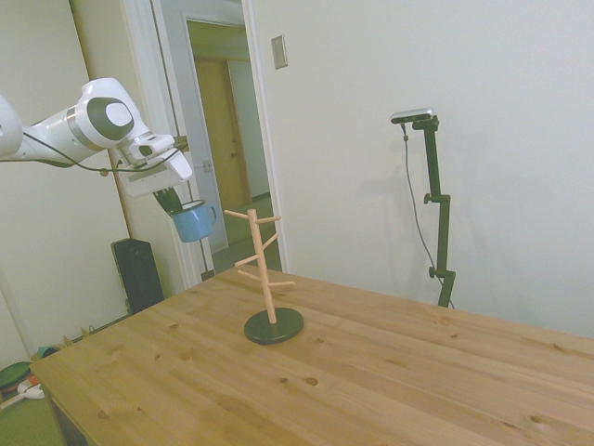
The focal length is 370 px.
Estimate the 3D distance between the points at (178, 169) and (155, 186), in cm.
9.3
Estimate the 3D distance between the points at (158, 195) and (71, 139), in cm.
22.2
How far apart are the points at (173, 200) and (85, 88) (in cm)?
28.4
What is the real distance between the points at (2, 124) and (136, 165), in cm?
33.9
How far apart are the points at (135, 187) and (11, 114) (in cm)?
37.8
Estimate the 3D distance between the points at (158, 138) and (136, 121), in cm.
5.8
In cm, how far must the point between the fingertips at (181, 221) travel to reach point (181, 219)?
1.3
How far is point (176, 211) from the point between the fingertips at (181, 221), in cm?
3.5
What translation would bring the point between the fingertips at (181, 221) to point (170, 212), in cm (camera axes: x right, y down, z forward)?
-2.1, -2.2, -1.9
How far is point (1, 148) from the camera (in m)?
0.496
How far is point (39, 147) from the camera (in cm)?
67.7
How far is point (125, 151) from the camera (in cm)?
78.7
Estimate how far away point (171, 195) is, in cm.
86.1
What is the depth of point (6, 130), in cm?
49.2
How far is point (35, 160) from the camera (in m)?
0.688
